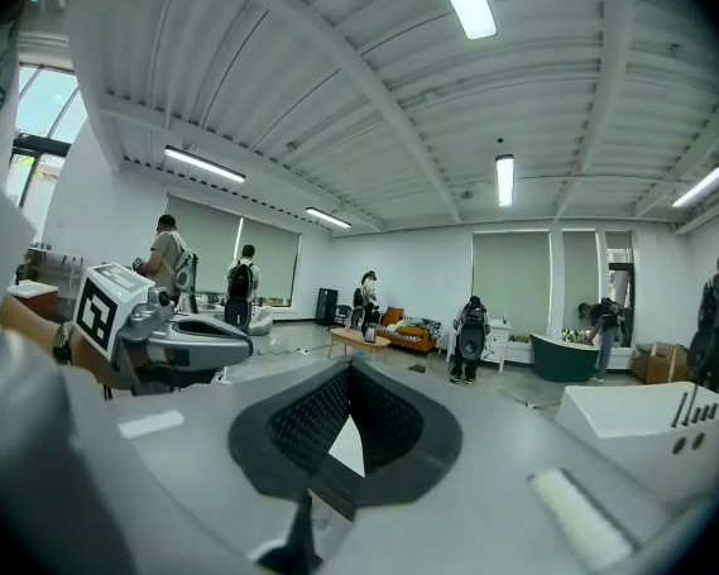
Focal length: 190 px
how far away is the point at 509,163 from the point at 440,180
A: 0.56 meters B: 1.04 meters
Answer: B
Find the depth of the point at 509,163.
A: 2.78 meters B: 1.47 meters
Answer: B
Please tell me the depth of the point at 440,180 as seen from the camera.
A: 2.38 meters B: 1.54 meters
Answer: A
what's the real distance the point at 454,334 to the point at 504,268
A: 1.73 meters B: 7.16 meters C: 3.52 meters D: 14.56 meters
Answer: A
